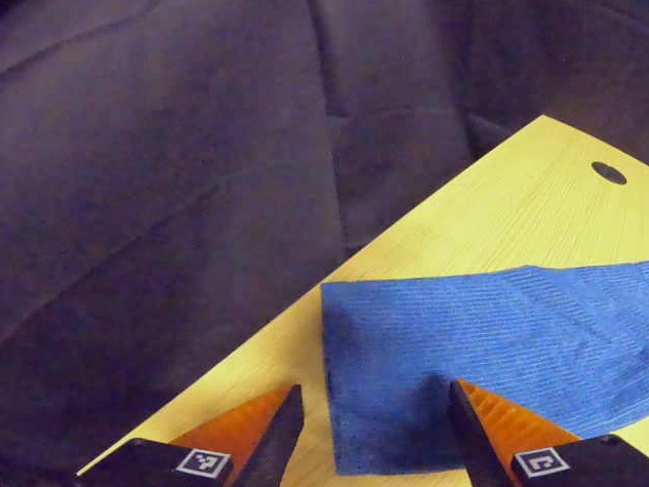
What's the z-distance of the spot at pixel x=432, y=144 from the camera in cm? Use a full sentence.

The z-distance from the camera to the spot at pixel x=432, y=144 is 61.3 cm.

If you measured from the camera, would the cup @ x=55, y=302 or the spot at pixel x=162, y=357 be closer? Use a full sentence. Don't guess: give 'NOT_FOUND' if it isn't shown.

NOT_FOUND

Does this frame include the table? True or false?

True

